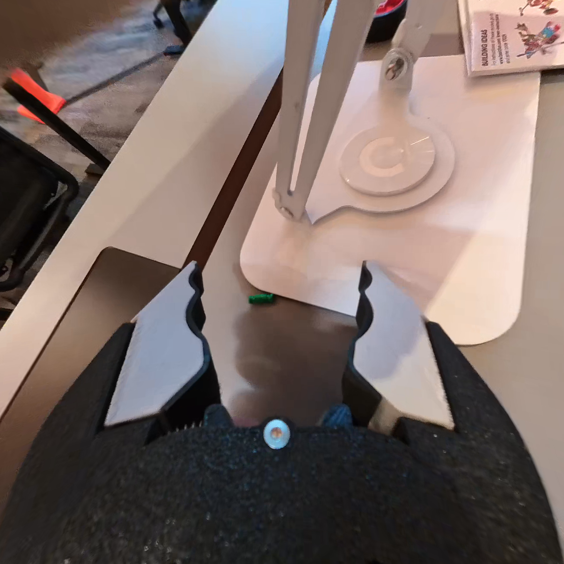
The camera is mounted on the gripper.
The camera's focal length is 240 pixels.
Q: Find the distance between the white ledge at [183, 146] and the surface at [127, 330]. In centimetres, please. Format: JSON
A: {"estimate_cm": 23.1}
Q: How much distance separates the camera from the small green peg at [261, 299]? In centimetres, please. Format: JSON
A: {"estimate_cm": 16.1}
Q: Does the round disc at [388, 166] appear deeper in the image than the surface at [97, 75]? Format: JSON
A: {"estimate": false}
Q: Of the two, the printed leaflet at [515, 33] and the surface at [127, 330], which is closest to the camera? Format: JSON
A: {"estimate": "surface at [127, 330]"}
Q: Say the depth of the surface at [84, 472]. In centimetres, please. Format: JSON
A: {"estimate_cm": 4.9}
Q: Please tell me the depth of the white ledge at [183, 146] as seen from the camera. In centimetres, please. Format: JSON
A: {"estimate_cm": 24.5}
